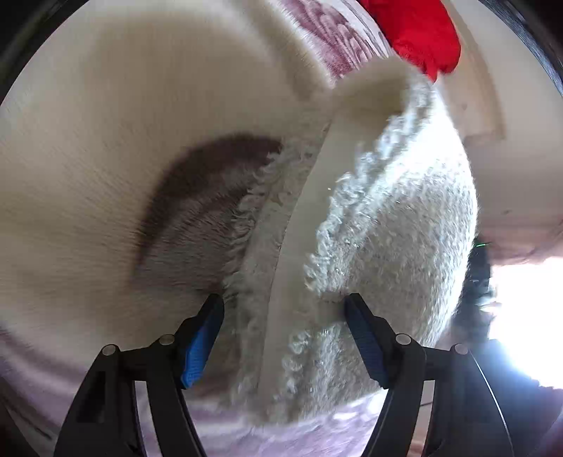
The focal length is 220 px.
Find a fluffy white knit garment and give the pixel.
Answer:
(387, 225)

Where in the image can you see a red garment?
(422, 31)

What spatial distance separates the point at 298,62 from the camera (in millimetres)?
164

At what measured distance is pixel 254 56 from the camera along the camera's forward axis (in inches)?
5.24

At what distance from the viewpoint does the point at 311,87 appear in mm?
177

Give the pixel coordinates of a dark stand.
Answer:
(474, 281)

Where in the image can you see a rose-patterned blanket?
[335,36]
